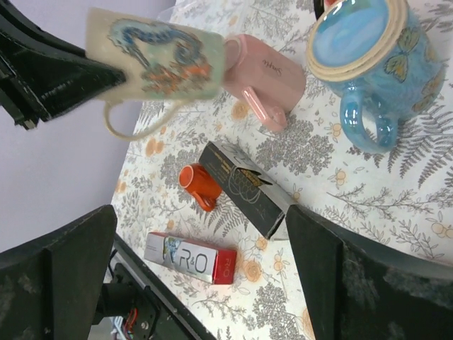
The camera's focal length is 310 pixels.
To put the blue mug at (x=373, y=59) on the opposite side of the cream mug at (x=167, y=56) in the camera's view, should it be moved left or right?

Left.

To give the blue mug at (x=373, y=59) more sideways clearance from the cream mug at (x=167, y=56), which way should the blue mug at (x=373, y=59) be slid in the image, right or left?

Right.

